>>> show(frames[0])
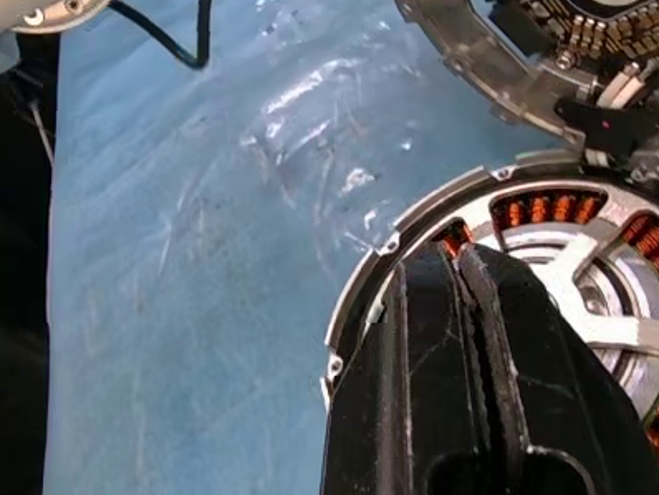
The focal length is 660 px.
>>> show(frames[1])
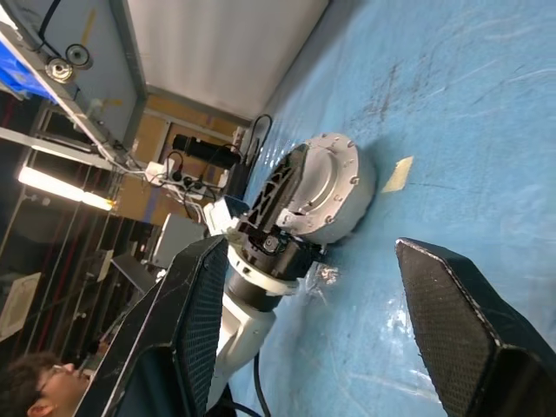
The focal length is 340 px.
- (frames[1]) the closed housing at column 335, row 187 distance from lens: 25.7 cm
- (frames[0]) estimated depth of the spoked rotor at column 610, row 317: 13.3 cm
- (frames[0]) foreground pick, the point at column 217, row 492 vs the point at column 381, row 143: The point at column 217, row 492
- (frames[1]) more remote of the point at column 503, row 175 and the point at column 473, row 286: The point at column 503, row 175
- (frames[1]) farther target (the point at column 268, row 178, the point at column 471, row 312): The point at column 268, row 178
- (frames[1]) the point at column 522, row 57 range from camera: 16.4 cm
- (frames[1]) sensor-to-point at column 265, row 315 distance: 29.0 cm
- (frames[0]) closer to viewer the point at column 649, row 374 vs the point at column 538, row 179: The point at column 649, row 374
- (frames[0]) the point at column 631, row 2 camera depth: 11.8 cm
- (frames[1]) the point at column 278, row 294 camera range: 27.6 cm
